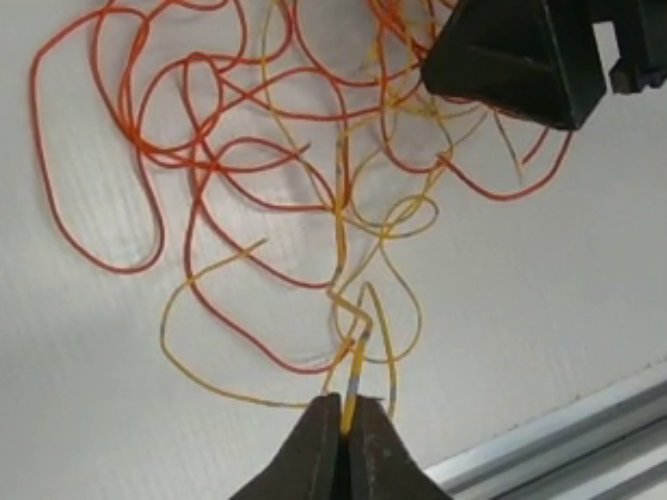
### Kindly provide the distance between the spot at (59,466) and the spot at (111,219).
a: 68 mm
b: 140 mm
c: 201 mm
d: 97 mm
d: 97 mm

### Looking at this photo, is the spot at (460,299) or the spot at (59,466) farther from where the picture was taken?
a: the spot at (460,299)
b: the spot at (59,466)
a: the spot at (460,299)

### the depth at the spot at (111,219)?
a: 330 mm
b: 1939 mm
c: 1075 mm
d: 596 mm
a: 330 mm

